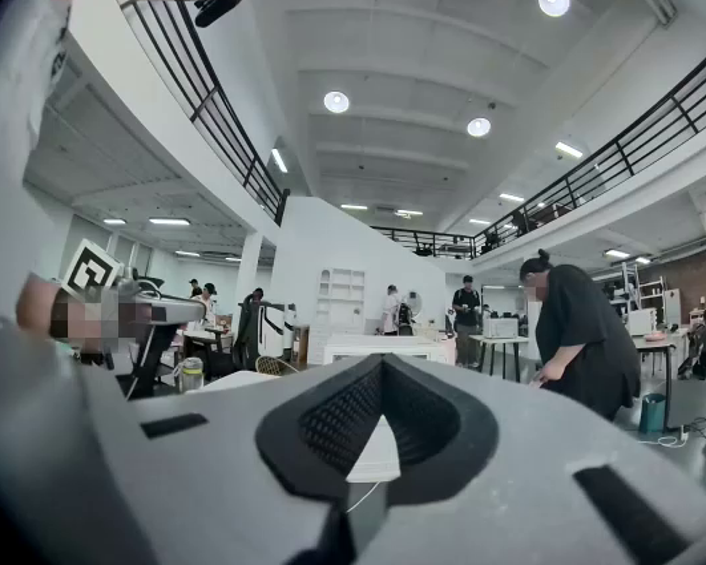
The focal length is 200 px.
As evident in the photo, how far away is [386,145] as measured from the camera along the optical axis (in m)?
5.026

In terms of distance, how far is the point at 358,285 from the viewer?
13.822 feet

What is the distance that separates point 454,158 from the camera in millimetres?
4943

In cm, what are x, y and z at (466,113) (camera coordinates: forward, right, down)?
(340.9, 272.2, -418.4)

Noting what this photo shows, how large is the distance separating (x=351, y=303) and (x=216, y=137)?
12.274 feet

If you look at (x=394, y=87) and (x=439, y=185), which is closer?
(x=394, y=87)

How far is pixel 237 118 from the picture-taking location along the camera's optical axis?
7.837 feet

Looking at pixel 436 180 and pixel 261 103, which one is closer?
pixel 261 103

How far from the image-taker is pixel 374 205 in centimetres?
815.6

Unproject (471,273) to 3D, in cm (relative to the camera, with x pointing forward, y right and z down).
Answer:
(557.7, 368.5, -22.2)

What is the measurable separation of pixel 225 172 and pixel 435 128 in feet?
16.678

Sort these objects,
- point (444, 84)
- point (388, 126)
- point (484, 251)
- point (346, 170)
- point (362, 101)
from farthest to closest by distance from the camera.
point (346, 170) > point (484, 251) > point (388, 126) > point (362, 101) > point (444, 84)

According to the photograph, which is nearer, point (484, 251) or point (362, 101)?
point (362, 101)

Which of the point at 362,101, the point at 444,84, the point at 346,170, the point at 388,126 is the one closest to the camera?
the point at 444,84

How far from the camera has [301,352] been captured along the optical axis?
12.094 ft

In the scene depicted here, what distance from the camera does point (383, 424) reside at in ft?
1.985

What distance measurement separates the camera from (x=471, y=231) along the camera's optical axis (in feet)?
27.357

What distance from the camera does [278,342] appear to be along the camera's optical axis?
10.741 ft

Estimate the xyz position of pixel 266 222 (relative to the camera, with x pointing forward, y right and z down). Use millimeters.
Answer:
(3873, -1791, -1178)

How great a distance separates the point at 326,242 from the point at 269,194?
2048mm

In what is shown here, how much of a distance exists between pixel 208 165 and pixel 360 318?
362.6 centimetres

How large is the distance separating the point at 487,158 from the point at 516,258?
318.9 cm

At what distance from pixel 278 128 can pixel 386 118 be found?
9.028 ft
